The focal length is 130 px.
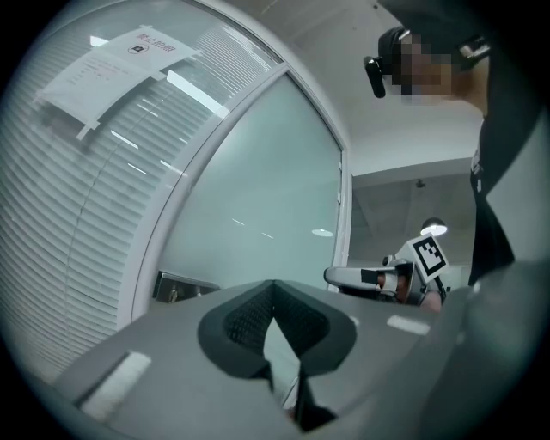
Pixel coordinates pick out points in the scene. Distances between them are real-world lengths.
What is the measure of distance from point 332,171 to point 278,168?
22.53 inches

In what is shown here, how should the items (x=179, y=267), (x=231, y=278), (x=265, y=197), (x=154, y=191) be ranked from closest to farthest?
(x=154, y=191) < (x=179, y=267) < (x=231, y=278) < (x=265, y=197)

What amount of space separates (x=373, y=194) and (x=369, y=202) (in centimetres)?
34.0

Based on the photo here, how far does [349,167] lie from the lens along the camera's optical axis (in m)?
1.07

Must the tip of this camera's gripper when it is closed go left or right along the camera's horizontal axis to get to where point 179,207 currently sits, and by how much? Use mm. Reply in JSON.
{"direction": "left", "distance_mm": 218}

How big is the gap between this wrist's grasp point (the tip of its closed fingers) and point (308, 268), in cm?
56.7

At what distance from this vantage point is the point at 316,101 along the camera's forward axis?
78.2cm

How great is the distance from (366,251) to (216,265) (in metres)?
6.13

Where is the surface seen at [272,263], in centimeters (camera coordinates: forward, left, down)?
(47.0, 0.4, 16.7)

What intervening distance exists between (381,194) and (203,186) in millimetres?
3978

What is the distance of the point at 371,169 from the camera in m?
1.02

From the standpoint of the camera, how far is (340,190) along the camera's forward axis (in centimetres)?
95.5

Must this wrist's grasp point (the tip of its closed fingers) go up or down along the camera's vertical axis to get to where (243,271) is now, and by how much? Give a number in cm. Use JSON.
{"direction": "down", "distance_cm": 11.6}

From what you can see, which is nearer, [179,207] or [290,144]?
[179,207]

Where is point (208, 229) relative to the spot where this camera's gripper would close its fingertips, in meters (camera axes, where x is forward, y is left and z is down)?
(0.220, 0.186, -0.023)

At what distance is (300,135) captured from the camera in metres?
0.65

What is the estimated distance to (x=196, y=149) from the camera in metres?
0.27

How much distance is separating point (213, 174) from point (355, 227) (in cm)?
537.5

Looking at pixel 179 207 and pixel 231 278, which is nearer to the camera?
pixel 179 207

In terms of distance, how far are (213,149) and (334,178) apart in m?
0.88

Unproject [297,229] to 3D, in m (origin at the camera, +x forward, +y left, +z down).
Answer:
(0.575, -0.107, 0.046)

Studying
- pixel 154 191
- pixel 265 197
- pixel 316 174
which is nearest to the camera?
pixel 154 191

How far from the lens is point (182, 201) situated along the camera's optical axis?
0.26m

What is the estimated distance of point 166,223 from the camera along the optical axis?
22.7 centimetres

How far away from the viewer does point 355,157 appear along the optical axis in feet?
3.93

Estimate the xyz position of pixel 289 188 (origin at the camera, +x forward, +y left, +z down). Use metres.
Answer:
(0.553, -0.066, -0.132)

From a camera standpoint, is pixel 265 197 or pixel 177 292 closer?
pixel 177 292
